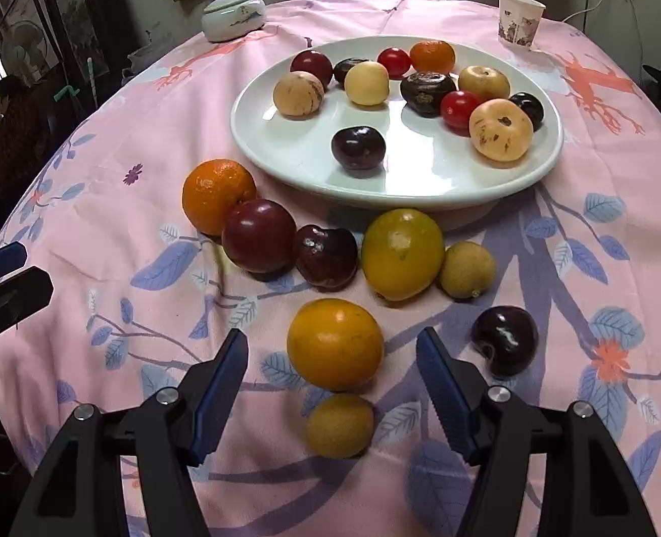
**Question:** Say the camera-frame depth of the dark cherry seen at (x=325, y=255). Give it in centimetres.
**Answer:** 14.3

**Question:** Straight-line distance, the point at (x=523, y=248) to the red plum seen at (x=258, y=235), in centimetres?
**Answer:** 14.4

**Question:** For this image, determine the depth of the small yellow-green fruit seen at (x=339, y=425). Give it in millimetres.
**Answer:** 104

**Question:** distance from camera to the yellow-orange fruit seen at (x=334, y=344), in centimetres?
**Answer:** 10.9

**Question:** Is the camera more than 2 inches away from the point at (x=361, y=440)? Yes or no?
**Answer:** yes

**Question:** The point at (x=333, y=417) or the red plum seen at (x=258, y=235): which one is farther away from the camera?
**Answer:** red plum seen at (x=258, y=235)

